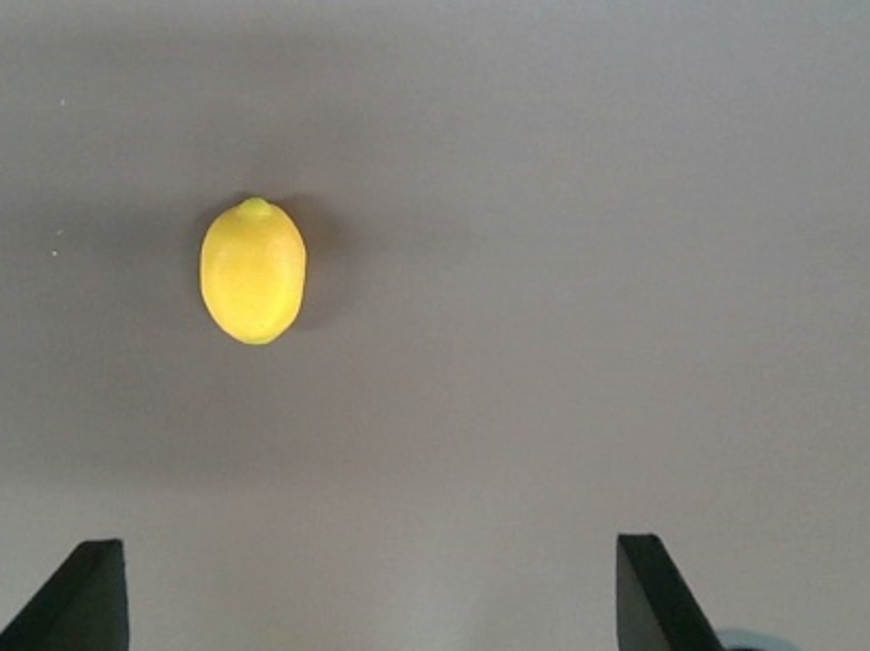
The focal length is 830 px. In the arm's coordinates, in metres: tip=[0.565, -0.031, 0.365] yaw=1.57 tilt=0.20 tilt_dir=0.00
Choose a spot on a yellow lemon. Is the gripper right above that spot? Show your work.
Yellow lemon: pixel (252, 250)
Where the gripper would land: (401, 161)
Error right in the image ≈ -0.085 m
Error up in the image ≈ -0.038 m
Image right, in the arm's axes = (cos(yaw), sin(yaw)) = (cos(1.57), sin(1.57)) = (0.001, 1.000)
Image up, in the arm's axes = (-sin(yaw), cos(yaw)) = (-1.000, 0.001)
Move = error right × image right + error up × image up = -0.085 × (0.001, 1.000) + (-0.038) × (-1.000, 0.001) = (0.038, -0.085) m
New position = tip + move = (0.565, -0.031) + (0.038, -0.085) = (0.603, -0.116) m
Length of the move = √(0.038² + (-0.085)²) = 0.093 m
Lined up (within 0.02 m)? 0.093 ≥ 0.02, so no
